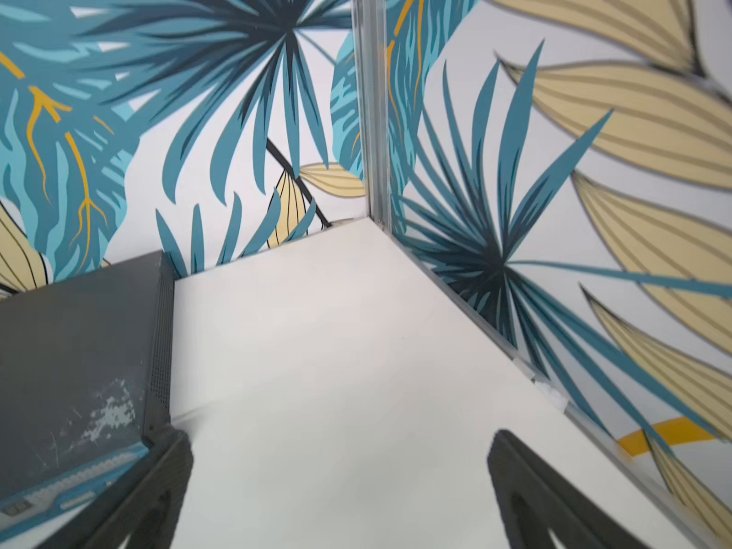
sensor-to-surface at x=550, y=61 distance (cm): 24.3
sensor-to-dark grey network switch seen at x=34, y=360 distance (cm): 29.0
sensor-to-surface at x=187, y=471 distance (cm): 9.1
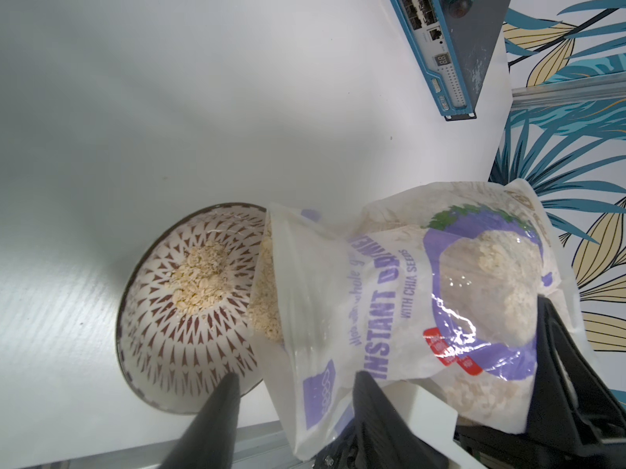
sensor-to-breakfast bowl seen at x=160, y=357 distance (cm): 14.5
sensor-to-surface at x=17, y=325 distance (cm): 12.3
sensor-to-surface at x=450, y=334 distance (cm): 12.7
